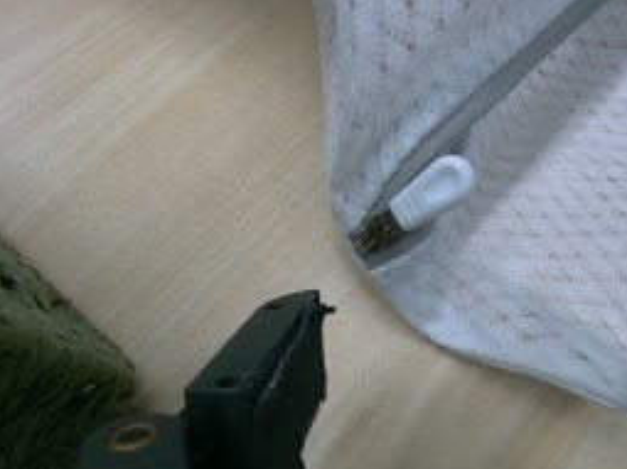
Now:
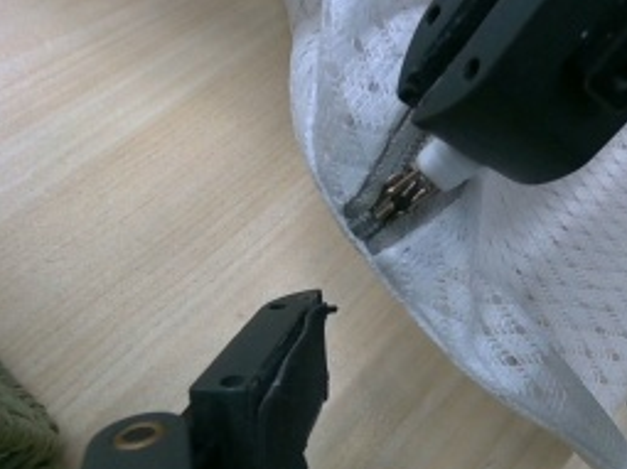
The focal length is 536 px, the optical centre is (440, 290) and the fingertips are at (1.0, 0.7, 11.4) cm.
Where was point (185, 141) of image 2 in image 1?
[221, 97]
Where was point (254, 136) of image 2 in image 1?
[286, 88]
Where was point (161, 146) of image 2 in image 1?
[199, 104]
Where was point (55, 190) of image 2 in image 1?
[108, 153]
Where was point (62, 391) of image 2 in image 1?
[134, 335]
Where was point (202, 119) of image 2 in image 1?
[237, 74]
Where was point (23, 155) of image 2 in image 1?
[76, 124]
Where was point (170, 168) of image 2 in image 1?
[210, 125]
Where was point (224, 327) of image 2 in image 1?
[273, 271]
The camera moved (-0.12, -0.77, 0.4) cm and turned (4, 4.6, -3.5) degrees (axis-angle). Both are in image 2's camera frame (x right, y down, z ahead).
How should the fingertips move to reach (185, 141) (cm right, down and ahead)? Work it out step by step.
In image 1: (221, 97)
Lens distortion: small
Corrected for the turn = (221, 97) rotated by (-4, -4.6, 3.5) degrees = (186, 118)
Disparity in y = 118 - 141 = -23 px
Pixels from centre = 118 - 290 = -172 px
Depth = (focal length × move down - pixels from centre × move ahead) / disparity = (536 × (-0.77) - (-172) × 0.4) / (-23) = (-412.72 - (-68.8)) / (-23) = -343.92 / (-23) = 15.0 cm
Right of the camera = (x - centre x) × depth / focal length = (185 - 440) × 15.0 / 536 = -7.1 cm
Down from the camera = (y - centre y) × depth / focal length = (141 - 290) × 15.0 / 536 = -4.2 cm
From the fingertips = (right, down, depth) - fingertips = (-7.1, -4.2, 15.0) - (1.0, 0.7, 11.4) = (-8.1, -4.9, 3.6) cm
Between the fingers? no
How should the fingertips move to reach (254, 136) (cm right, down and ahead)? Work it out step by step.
In image 1: (286, 88)
Lens distortion: small
Corrected for the turn = (286, 88) rotated by (-4, -4.6, 3.5) degrees = (254, 115)
Disparity in y = 115 - 136 = -21 px
Pixels from centre = 115 - 290 = -175 px
Depth = (focal length × move down - pixels from centre × move ahead) / disparity = (536 × (-0.77) - (-175) × 0.4) / (-21) = (-412.72 - (-70)) / (-21) = -342.72 / (-21) = 16.3 cm
Right of the camera = (x - centre x) × depth / focal length = (254 - 440) × 16.3 / 536 = -5.7 cm
Down from the camera = (y - centre y) × depth / focal length = (136 - 290) × 16.3 / 536 = -4.7 cm
From the fingertips = (right, down, depth) - fingertips = (-5.7, -4.7, 16.3) - (1.0, 0.7, 11.4) = (-6.7, -5.4, 4.9) cm
Between the fingers? no
